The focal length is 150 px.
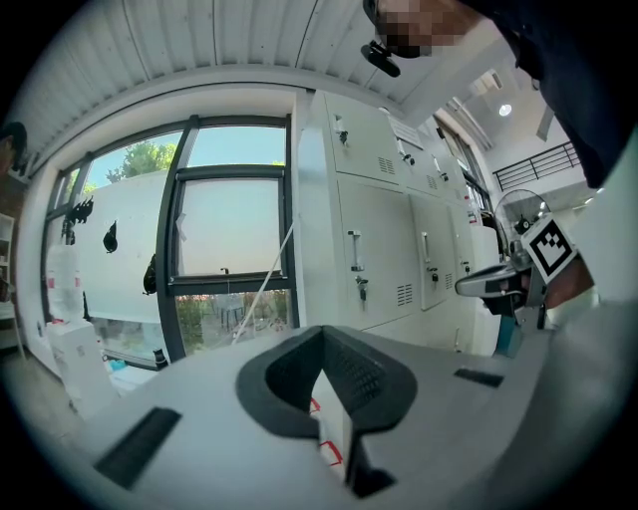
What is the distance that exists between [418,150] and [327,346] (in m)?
0.845

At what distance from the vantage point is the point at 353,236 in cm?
38.7

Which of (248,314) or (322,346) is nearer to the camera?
(322,346)

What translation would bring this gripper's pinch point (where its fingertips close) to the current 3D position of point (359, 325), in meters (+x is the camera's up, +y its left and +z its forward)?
(-0.136, -0.095, 0.261)

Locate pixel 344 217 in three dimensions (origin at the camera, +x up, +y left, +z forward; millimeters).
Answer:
(96, -63, 385)

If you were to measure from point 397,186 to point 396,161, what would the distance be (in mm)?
118

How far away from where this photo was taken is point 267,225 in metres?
1.007

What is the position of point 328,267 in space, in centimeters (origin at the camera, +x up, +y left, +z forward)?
(-3.6, -2.2, 40.3)

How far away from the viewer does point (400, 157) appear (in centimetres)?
49.2

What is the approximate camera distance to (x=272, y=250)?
100.0cm

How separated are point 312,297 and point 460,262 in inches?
27.92

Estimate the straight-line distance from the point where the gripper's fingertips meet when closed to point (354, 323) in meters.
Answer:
0.298

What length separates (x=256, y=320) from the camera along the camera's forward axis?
37.40 inches

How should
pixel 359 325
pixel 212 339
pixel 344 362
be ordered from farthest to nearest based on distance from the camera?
pixel 212 339 → pixel 359 325 → pixel 344 362

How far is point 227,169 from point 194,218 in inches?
16.88

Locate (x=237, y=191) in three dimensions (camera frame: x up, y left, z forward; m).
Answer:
(0.455, 0.602, 0.968)

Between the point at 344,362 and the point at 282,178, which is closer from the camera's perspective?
the point at 344,362

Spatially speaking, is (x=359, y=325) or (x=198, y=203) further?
(x=198, y=203)

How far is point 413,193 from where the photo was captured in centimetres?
48.6

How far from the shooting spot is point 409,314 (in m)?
0.430

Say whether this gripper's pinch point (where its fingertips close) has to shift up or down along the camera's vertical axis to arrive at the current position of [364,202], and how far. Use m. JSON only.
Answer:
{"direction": "up", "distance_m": 0.201}

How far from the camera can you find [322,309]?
1.544 ft

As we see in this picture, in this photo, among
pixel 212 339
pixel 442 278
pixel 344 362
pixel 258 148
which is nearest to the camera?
pixel 344 362

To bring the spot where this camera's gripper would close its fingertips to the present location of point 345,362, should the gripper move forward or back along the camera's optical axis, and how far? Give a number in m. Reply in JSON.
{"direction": "back", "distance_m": 0.031}

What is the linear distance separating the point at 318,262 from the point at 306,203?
276mm

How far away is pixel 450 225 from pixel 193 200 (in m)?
1.570

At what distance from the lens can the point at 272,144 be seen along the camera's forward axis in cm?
108.5
